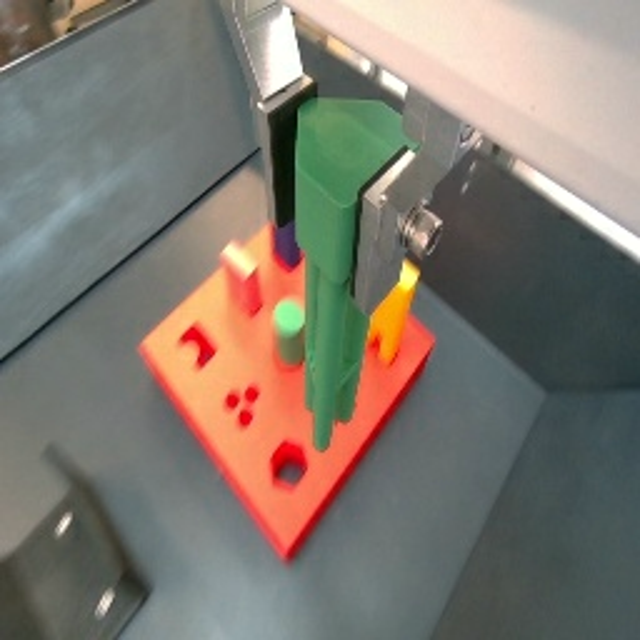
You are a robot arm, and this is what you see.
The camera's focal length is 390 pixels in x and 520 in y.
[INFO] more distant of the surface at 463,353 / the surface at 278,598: The surface at 463,353.
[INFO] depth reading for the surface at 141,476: 41.1cm.
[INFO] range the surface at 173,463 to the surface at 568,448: 41.0cm.
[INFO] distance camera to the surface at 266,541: 38.7cm.
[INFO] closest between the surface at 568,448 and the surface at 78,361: The surface at 568,448.
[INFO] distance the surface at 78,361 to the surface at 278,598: 31.3cm.
